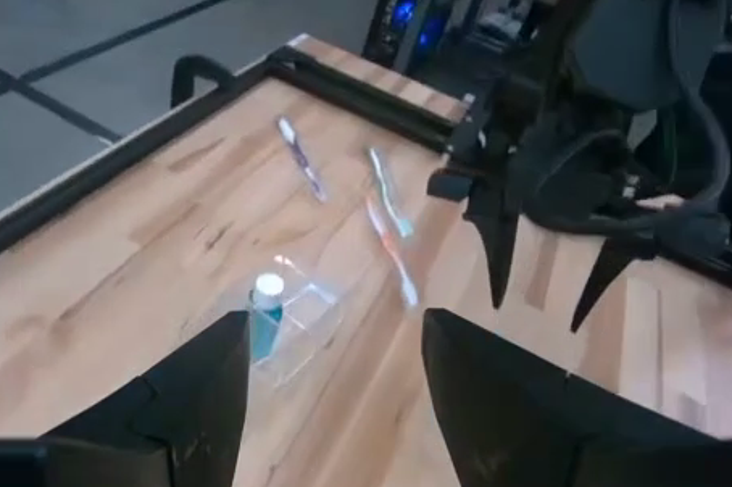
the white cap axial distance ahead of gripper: 27.5 centimetres
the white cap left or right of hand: left
